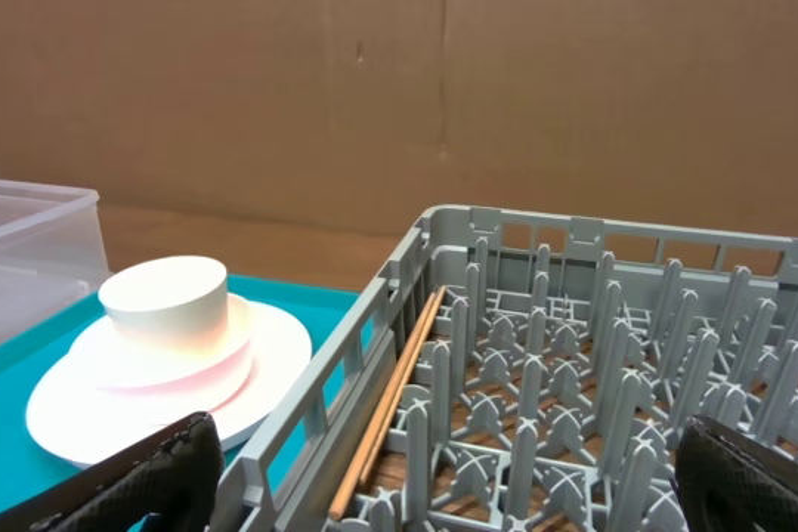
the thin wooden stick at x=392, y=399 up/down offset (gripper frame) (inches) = 5.7 down
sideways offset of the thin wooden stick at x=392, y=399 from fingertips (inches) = 1.5 left
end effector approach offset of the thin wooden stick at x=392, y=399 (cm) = 18.2
